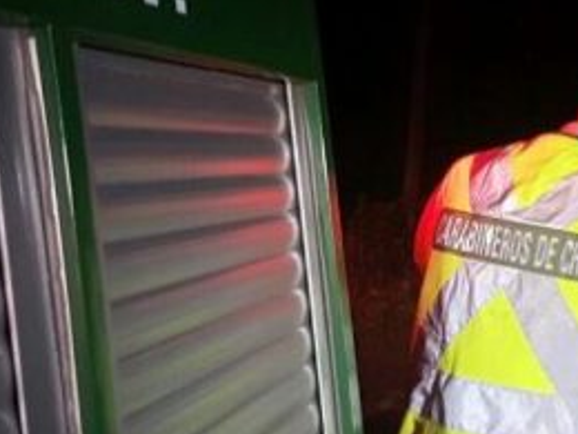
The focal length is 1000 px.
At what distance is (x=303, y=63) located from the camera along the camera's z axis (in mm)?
2464

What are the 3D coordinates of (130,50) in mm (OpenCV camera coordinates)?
(-271, -293, 1807)

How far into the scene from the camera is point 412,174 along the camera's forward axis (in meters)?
9.92

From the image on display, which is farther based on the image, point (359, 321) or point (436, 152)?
point (436, 152)

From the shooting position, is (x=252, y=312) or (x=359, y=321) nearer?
(x=252, y=312)

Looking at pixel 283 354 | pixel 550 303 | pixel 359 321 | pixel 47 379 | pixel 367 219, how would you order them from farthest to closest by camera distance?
pixel 367 219, pixel 359 321, pixel 283 354, pixel 550 303, pixel 47 379

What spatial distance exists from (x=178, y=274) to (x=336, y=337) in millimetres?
667

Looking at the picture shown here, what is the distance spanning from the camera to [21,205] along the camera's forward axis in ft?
5.05

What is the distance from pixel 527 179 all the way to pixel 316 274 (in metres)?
0.64

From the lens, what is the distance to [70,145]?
1593mm

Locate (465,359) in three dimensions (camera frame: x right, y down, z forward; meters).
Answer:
(0.37, 0.29, 2.06)

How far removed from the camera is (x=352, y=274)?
9.30 m

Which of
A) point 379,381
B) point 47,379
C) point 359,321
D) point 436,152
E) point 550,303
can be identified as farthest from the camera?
point 436,152

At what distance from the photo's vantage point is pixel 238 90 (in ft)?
7.43

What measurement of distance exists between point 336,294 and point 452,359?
19.7 inches

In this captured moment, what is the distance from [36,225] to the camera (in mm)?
1550

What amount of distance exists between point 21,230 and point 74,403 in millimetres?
266

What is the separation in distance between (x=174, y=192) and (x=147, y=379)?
366 millimetres

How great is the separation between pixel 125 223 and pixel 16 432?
41cm

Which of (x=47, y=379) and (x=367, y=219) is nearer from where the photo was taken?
(x=47, y=379)

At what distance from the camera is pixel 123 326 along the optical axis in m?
1.76

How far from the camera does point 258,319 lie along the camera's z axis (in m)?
2.26

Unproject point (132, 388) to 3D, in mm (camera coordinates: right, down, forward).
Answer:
(-250, 281, 1763)
